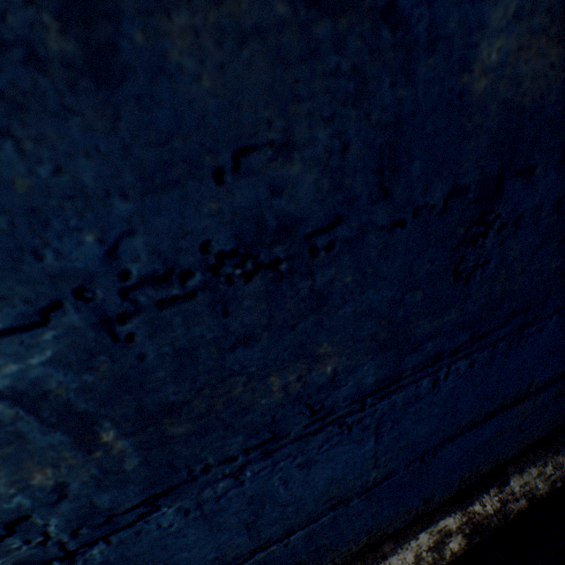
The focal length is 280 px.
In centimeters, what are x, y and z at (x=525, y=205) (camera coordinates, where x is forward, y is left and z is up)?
(39, -33, 11)

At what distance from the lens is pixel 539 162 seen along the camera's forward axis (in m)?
0.36

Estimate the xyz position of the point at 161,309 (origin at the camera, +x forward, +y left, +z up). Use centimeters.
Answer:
(27, 11, -3)

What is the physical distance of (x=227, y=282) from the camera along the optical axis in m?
0.28

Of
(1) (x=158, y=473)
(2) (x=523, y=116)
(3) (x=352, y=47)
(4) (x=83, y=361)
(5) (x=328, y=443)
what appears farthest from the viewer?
(5) (x=328, y=443)

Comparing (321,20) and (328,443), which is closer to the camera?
(321,20)

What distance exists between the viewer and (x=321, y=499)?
59cm

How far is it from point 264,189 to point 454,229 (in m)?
0.26

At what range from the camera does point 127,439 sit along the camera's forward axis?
0.33m

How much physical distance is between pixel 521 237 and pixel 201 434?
0.53m

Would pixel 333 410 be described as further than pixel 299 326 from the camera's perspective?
Yes

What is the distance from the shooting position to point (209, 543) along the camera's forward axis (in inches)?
19.9

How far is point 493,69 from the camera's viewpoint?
28 cm

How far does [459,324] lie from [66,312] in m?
0.53

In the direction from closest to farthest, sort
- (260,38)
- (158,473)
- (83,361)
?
(260,38) < (83,361) < (158,473)

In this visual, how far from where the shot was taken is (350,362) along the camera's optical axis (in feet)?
1.34

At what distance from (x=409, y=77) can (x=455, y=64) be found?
0.05m

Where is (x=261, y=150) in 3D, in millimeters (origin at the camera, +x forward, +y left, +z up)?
(235, 17, 110)

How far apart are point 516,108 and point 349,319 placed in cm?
30

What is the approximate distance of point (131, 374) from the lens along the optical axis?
0.95 ft

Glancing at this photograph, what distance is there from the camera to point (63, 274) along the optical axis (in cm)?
22

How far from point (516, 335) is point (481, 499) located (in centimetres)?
80

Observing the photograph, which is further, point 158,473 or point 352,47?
point 158,473
